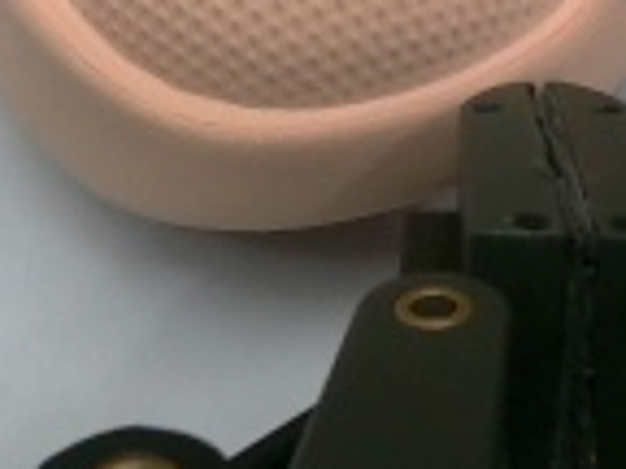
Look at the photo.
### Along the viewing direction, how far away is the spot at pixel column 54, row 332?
Approximately 125 mm.

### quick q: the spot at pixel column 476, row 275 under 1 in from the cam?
No.

